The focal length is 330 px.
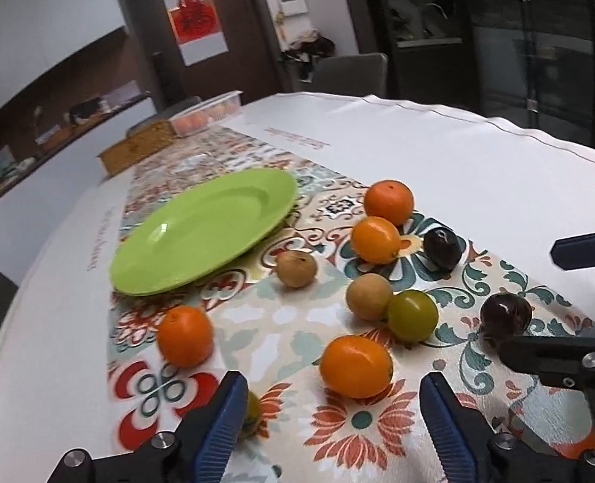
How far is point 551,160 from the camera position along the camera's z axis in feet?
0.969

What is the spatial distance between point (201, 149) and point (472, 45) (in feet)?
4.194

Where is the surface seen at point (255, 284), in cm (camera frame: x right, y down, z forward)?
(-3.2, 3.2, 24.9)

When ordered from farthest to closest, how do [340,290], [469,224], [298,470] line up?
[469,224] > [340,290] > [298,470]

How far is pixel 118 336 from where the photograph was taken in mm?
251

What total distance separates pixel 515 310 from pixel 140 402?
237mm

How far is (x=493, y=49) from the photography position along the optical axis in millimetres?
1078

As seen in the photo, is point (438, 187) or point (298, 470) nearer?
point (298, 470)

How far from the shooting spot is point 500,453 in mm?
55

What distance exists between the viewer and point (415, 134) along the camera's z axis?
1.446 ft

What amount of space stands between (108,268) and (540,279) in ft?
1.495

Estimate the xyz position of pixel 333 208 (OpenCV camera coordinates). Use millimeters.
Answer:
(34, -32, 312)

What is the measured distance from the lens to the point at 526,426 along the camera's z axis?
4.08 inches

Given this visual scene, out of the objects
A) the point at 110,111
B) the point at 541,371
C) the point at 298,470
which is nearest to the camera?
the point at 541,371

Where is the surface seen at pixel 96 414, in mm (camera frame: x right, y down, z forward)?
(-155, 119, 185)

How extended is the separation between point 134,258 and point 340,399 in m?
0.279

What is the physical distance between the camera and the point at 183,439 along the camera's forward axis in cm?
7.3

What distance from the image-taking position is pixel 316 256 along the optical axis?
0.257m

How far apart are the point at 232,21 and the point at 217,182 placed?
236.9 centimetres

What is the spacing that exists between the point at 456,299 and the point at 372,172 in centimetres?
21.2

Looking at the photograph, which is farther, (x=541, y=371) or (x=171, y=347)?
(x=171, y=347)

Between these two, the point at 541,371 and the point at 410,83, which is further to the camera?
the point at 410,83

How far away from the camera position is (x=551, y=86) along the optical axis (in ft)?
3.005
